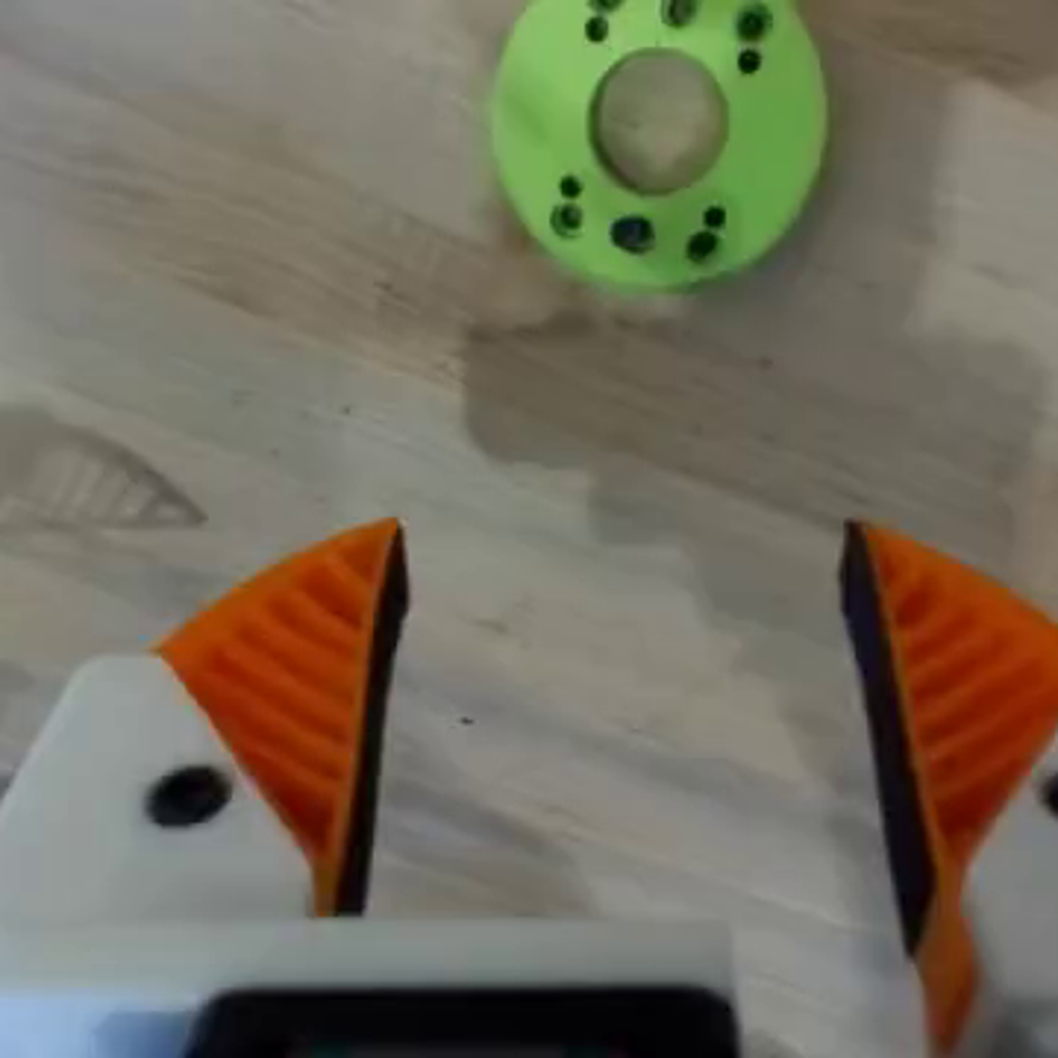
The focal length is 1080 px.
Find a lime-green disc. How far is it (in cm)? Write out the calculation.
Location: (639, 239)
Opposite edges: (495, 145), (821, 145)
Apparent size = 821 - 495 = 326 px
Physical size ≈ 8.6 cm
Depth = focal length · physical size / apparent size = 1080 · 8.6 / 326 = 28.5 cm
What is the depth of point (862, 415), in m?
0.33
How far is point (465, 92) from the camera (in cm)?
29.9
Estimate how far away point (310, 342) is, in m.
0.33
